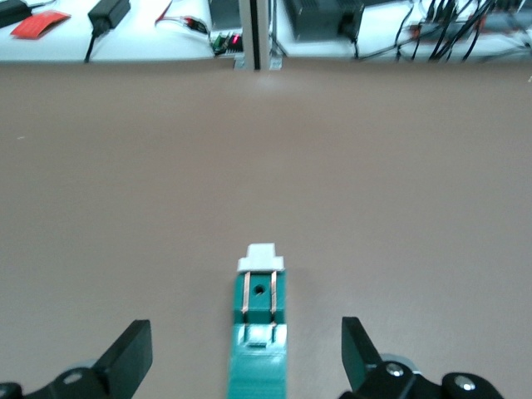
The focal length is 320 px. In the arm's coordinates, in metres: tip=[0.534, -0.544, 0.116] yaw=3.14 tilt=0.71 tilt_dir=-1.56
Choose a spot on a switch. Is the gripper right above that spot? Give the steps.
Switch: at (258, 332)
Where the gripper would land: (258, 358)
Error right in the image ≈ 0.001 m
Error up in the image ≈ 0.019 m
Image right, in the arm's axes = (cos(yaw), sin(yaw)) = (cos(3.14), sin(3.14)) = (-1.000, 0.002)
Image up, in the arm's axes = (-sin(yaw), cos(yaw)) = (-0.002, -1.000)
Move = error right × image right + error up × image up = 0.001 × (-1.000, 0.002) + 0.019 × (-0.002, -1.000) = (-0.001, -0.019) m
Target = tip + move = (0.534, -0.544) + (-0.001, -0.019) = (0.533, -0.563) m
Length of the move = √((-0.001)² + (-0.019)²) = 0.019 m
Lined up (within 0.02 m)? 0.019 < 0.02, so yes
